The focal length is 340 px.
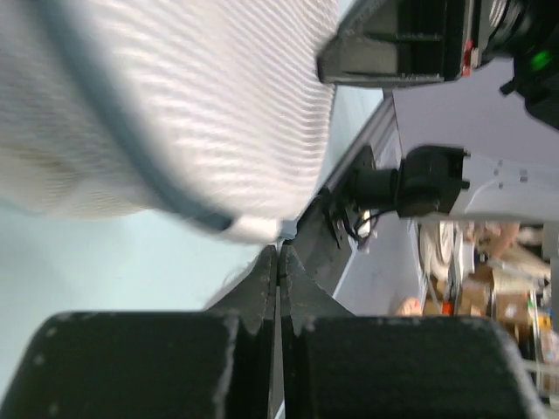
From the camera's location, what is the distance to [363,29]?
0.185 metres

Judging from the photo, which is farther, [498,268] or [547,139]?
[498,268]

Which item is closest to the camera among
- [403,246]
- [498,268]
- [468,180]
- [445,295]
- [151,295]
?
[151,295]

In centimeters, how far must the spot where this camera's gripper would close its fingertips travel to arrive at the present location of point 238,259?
15.7

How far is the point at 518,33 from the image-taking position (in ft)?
0.763

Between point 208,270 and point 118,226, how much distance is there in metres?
0.085

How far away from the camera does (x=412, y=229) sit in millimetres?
847

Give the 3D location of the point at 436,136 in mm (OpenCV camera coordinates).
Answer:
(330, -163, 729)

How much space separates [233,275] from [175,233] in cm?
7.4

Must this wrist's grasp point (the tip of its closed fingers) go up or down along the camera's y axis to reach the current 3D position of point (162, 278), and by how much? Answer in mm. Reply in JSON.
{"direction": "down", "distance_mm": 28}

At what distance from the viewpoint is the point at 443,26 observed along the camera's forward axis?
197 mm

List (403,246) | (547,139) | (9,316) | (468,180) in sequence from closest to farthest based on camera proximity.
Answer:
(9,316) → (468,180) → (547,139) → (403,246)

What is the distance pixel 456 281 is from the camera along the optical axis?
4.506 ft

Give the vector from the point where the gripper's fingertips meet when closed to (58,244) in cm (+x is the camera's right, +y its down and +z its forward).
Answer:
(-11.6, -0.1, 2.9)

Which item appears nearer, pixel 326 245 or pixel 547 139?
pixel 326 245

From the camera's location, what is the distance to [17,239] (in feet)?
0.533

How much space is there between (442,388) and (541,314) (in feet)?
14.789

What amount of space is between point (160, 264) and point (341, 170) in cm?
31.0

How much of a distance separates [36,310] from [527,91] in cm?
35.8

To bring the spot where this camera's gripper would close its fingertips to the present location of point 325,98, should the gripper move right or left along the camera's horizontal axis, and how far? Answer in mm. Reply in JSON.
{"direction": "right", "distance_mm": 25}

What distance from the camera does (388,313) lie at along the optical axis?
0.672 metres

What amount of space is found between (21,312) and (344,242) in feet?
1.265

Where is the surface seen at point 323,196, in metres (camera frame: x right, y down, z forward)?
(0.052, -0.020, 0.437)

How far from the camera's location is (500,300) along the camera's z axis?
384.8cm

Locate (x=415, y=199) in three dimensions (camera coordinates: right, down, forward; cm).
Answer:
(16.7, -1.6, 42.9)

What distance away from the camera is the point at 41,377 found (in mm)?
31

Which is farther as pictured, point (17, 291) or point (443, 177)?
point (443, 177)
